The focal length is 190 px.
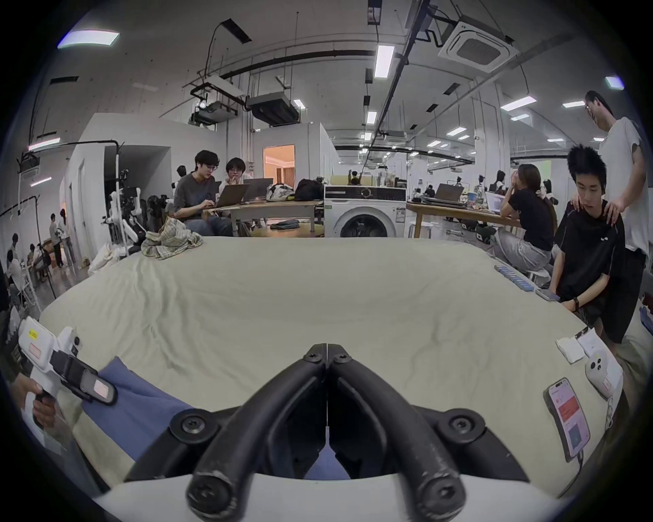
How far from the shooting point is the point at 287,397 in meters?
0.062

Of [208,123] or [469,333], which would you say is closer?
[469,333]

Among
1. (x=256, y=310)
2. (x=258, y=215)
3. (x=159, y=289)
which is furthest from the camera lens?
(x=258, y=215)

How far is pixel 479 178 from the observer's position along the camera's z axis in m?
3.601

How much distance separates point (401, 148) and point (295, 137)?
415.8cm

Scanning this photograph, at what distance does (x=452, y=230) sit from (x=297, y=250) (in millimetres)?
4231

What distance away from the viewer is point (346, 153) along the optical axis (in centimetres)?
680.7

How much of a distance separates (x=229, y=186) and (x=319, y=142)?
16.873 ft

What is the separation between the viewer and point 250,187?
5.146 ft

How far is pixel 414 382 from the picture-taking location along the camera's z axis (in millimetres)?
221

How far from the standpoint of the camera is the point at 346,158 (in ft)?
22.702

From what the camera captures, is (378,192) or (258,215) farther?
(258,215)

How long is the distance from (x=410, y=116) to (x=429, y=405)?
882.5 centimetres

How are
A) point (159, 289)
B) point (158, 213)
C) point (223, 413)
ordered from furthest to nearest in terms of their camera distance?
point (158, 213), point (159, 289), point (223, 413)

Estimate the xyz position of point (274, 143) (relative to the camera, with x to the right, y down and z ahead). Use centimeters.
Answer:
(-168.3, -380.0, 537.6)

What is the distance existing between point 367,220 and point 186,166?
5.151 meters

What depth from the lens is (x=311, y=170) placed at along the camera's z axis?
563.3 centimetres

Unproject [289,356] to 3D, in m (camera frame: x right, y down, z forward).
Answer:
(-0.058, 0.149, 0.276)

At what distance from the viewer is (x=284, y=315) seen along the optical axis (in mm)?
378

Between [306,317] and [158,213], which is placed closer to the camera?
[306,317]

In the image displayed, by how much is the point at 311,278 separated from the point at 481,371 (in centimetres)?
46.2

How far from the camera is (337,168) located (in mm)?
7089

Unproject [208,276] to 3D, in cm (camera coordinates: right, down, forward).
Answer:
(-37.3, 4.8, 54.2)
